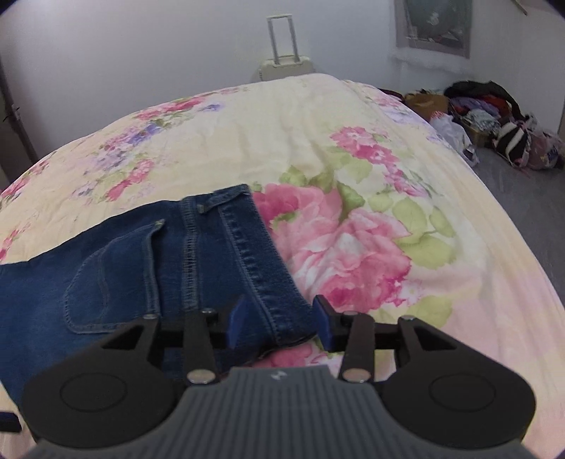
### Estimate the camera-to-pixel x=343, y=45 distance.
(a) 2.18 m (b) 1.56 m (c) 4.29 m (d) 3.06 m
(b)

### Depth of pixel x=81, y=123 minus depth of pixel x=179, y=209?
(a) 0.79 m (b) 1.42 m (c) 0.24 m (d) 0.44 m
(b)

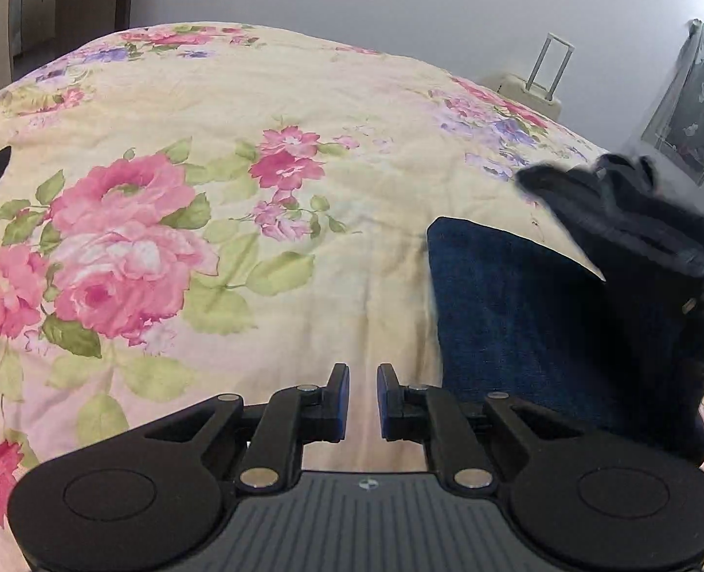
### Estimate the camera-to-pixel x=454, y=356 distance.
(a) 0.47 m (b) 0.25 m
(b)

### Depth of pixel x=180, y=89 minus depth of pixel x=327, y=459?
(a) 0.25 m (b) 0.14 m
(a)

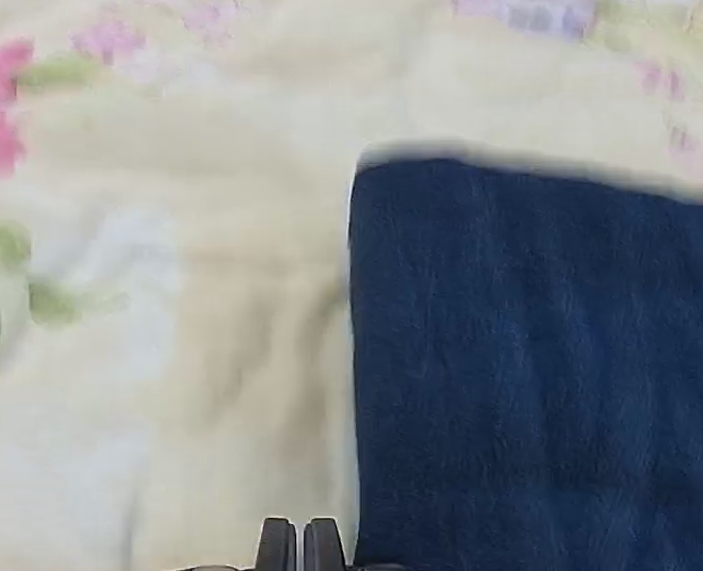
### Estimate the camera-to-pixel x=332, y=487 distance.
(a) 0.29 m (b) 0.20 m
(b)

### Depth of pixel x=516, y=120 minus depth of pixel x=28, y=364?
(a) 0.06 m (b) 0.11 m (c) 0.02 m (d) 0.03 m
(b)

